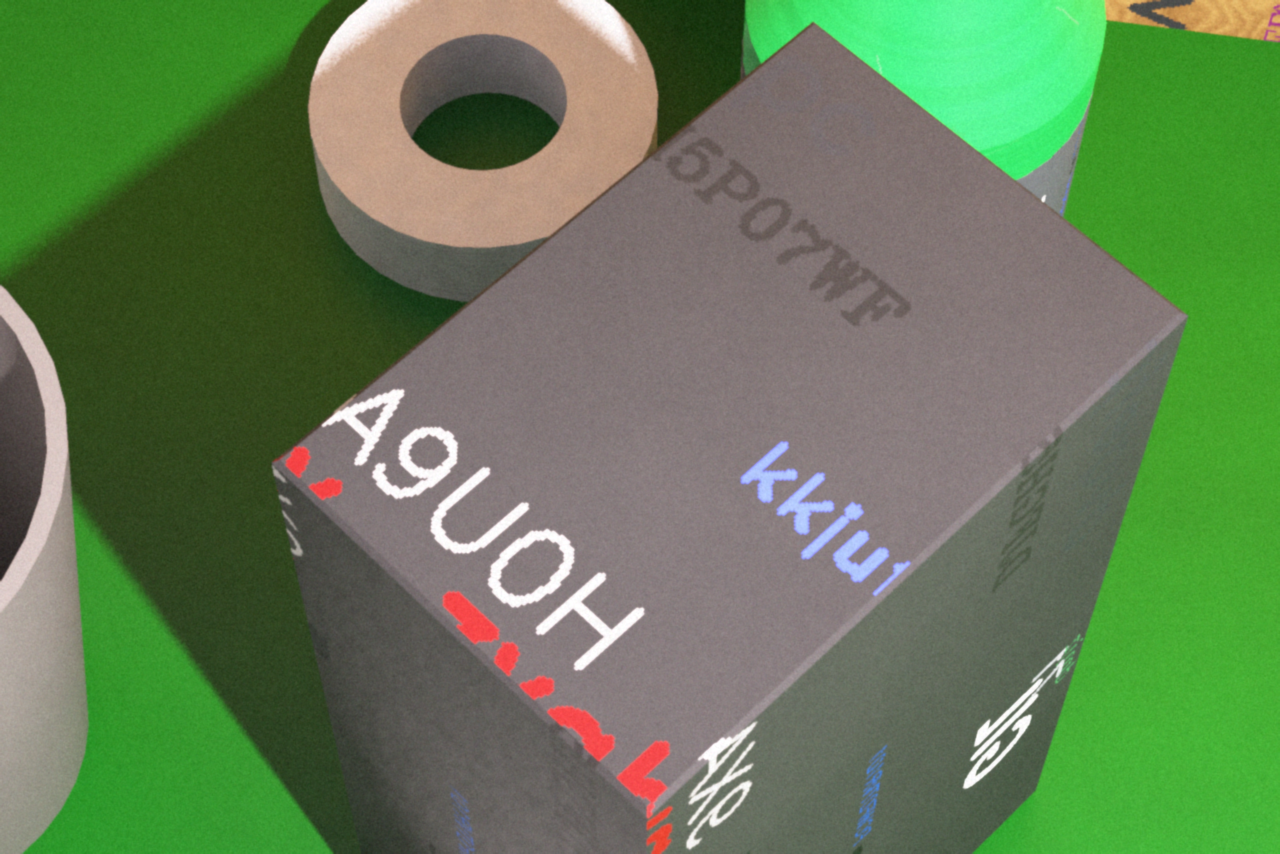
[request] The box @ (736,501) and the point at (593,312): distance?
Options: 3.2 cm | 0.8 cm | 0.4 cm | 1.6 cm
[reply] 3.2 cm
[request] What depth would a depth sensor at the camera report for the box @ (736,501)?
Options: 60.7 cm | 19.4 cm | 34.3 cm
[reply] 34.3 cm
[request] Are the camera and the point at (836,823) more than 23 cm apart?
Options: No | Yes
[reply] Yes
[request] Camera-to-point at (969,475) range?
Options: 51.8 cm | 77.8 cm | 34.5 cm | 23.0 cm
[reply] 34.5 cm
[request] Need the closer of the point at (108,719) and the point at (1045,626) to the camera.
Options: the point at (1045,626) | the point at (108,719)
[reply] the point at (1045,626)
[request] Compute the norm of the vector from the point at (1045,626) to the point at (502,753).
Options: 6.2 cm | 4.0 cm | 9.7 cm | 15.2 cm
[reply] 9.7 cm
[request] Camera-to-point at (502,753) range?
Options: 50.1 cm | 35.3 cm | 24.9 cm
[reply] 35.3 cm
